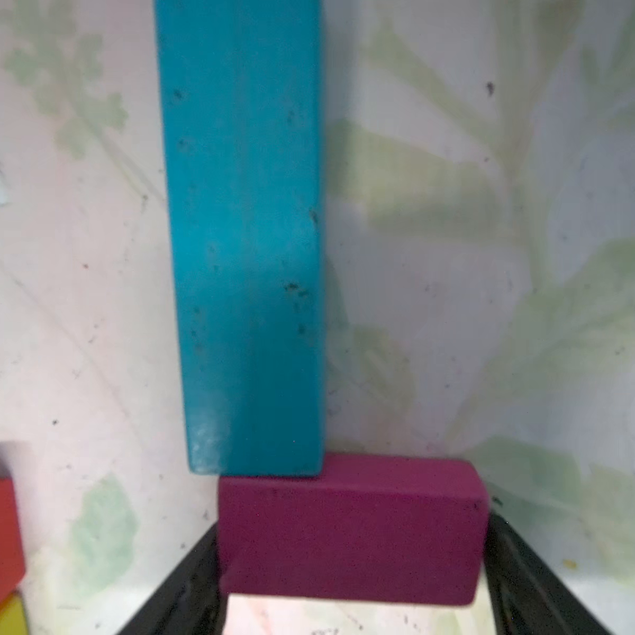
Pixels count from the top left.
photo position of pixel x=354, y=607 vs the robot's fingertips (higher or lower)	Lower
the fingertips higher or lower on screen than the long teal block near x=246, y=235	Lower
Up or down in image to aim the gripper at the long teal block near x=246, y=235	Up
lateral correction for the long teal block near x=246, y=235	Left 20 mm
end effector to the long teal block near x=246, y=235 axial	6 mm
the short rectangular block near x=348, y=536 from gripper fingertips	19 mm
